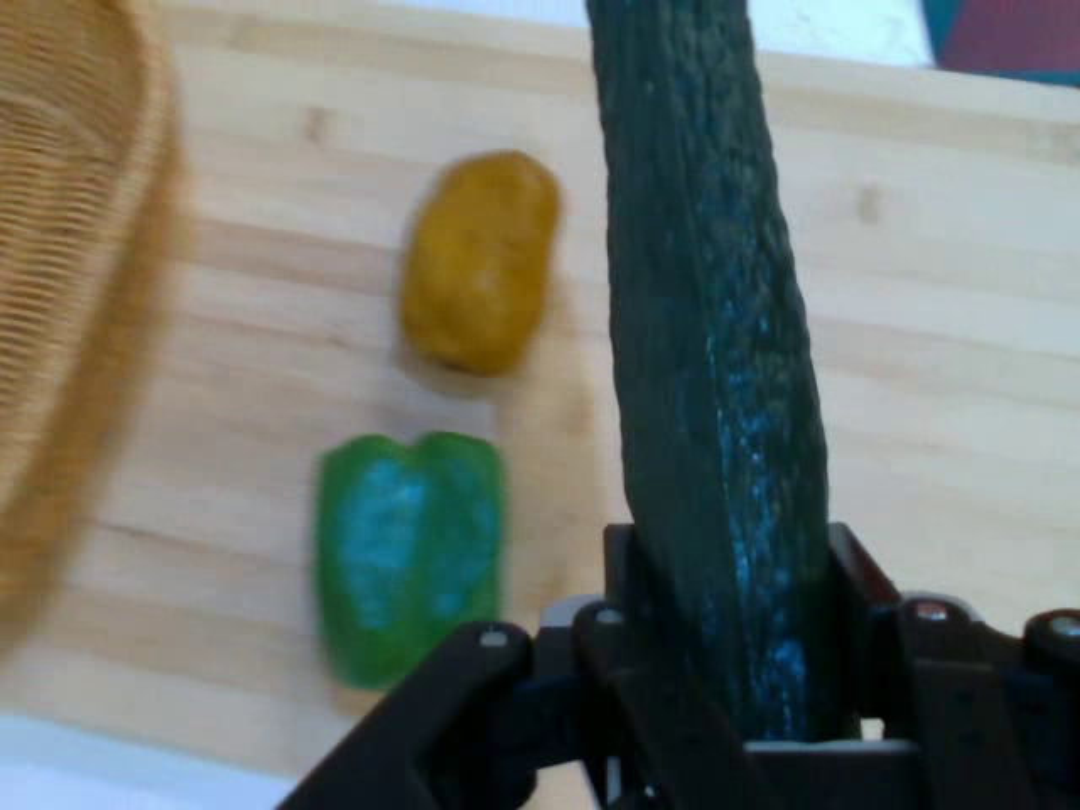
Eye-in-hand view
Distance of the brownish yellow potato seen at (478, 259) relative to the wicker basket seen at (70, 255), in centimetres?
roughly 18.8 cm
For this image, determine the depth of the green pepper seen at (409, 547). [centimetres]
32.0 cm.
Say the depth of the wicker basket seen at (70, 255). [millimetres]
Its depth is about 437 mm.
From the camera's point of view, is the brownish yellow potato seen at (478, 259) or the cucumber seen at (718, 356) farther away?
The farther one is the brownish yellow potato.
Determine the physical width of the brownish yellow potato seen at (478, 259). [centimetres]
It measures about 5.3 cm.
